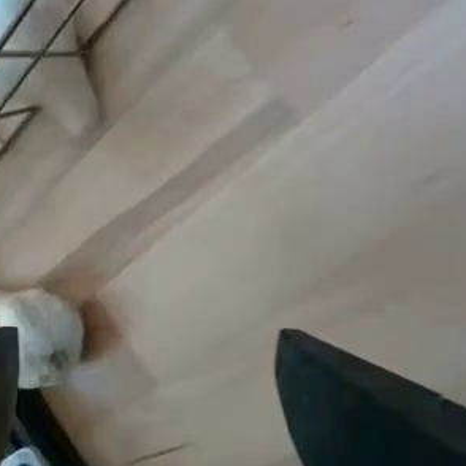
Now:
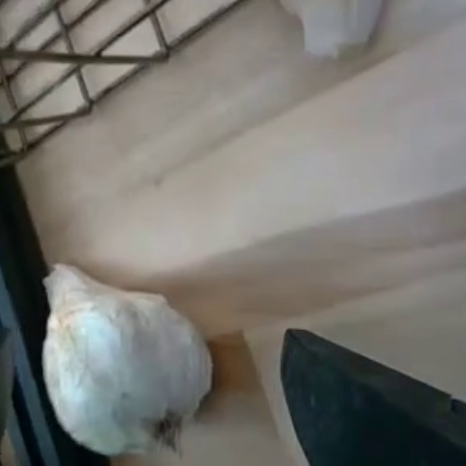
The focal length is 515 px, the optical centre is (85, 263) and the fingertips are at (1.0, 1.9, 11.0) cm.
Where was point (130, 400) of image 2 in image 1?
[29, 347]
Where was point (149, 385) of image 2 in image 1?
[38, 336]
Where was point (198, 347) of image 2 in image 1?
[69, 311]
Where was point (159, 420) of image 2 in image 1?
[50, 355]
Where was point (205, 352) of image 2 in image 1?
[76, 314]
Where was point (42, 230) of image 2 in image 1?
out of view
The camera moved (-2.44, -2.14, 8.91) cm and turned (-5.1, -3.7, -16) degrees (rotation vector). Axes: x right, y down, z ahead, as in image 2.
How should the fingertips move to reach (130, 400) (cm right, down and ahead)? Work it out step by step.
Match in image 1: (29, 347)
Lens distortion: small
Corrected for the turn = (29, 347) rotated by (5.1, 3.7, 16) degrees = (48, 287)
Disparity in y = 287 - 400 = -113 px
Pixels from centre = 287 - 263 = 24 px
Depth = (focal length * move down - pixels from centre * move ahead) / disparity = (515 * (-2.14) - 24 * 8.91) / (-113) = (-1102.1 - 213.84) / (-113) = -1315.94 / (-113) = 11.6 cm
Right of the camera = (x - centre x) * depth / focal length = (130 - 85) * 11.6 / 515 = 1.0 cm
Down from the camera = (y - centre y) * depth / focal length = (400 - 263) * 11.6 / 515 = 3.1 cm
Offset = (right, down, depth) - fingertips = (1.0, 3.1, 11.6) - (1.0, 1.9, 11.0) = (0.0, 1.2, 0.6) cm
If I closed now, would that point be between the fingertips? maybe
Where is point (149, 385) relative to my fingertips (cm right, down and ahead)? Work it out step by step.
Match in image 1: (38, 336)
Lens distortion: small
Corrected for the turn = (38, 336) rotated by (5.1, 3.7, 16) degrees = (59, 279)
Disparity in y = 279 - 385 = -106 px
Pixels from centre = 279 - 263 = 16 px
Depth = (focal length * move down - pixels from centre * move ahead) / disparity = (515 * (-2.14) - 16 * 8.91) / (-106) = (-1102.1 - 142.56) / (-106) = -1244.66 / (-106) = 11.7 cm
Right of the camera = (x - centre x) * depth / focal length = (149 - 85) * 11.7 / 515 = 1.5 cm
Down from the camera = (y - centre y) * depth / focal length = (385 - 263) * 11.7 / 515 = 2.8 cm
Offset = (right, down, depth) - fingertips = (1.5, 2.8, 11.7) - (1.0, 1.9, 11.0) = (0.5, 0.9, 0.7) cm
If I closed now, would that point be between the fingertips? maybe
